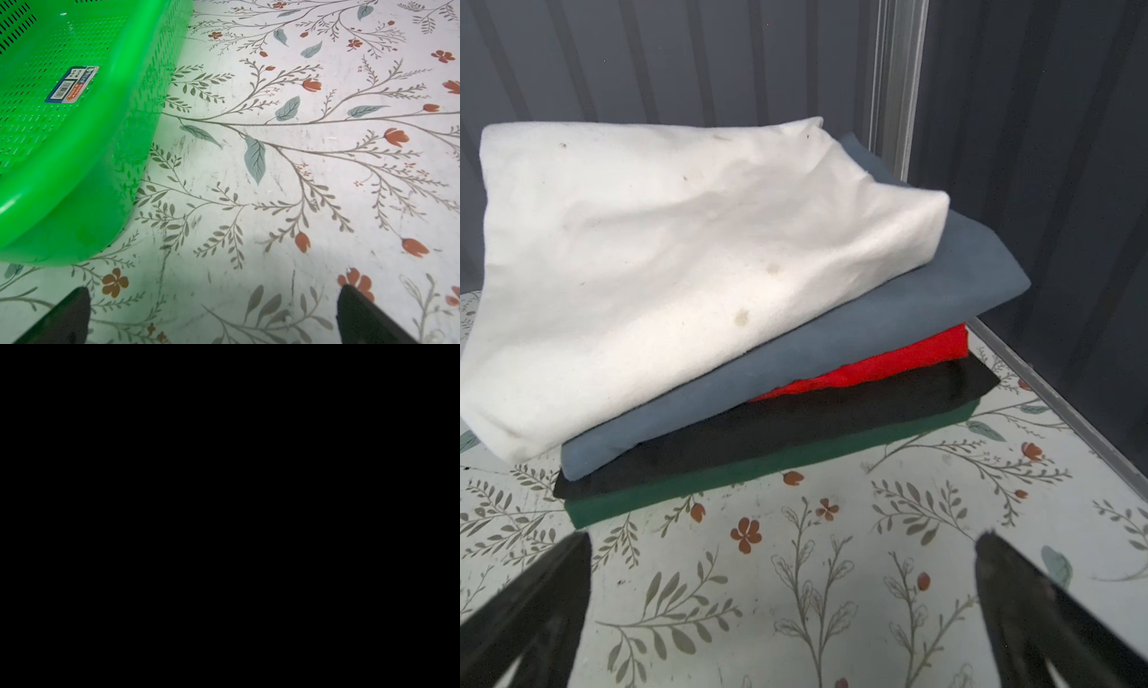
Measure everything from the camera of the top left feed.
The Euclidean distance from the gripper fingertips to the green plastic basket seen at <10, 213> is 0.071 m.
